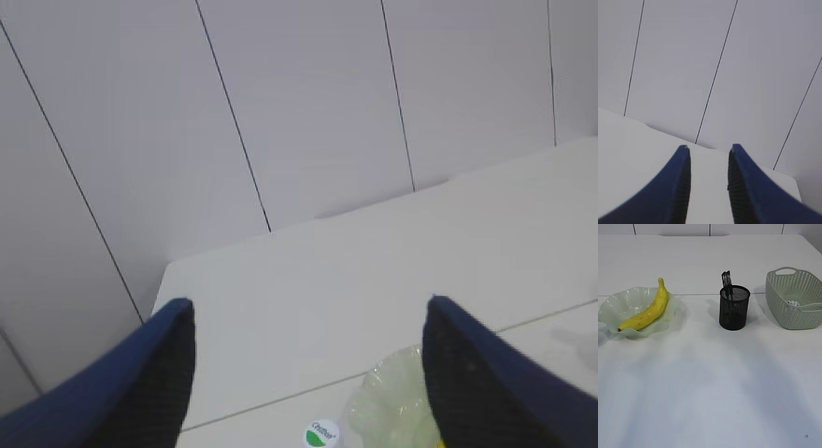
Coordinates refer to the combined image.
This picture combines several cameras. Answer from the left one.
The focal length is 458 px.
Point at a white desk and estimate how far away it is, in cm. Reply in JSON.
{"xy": [374, 279], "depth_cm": 88.7}
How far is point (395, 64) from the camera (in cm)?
109.0
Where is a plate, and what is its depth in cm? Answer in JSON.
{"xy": [387, 406], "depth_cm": 56.3}
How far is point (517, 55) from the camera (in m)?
1.130
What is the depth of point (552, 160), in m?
1.181
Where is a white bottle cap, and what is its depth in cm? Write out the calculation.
Position in the image: (321, 433)
Edge pixels: (305, 433), (339, 433)
Apparent span = 339 − 305 = 34 px
Physical span ≈ 2.7 cm
Depth = focal length × physical span / apparent span = 458 × 2.7 / 34 = 36.4 cm
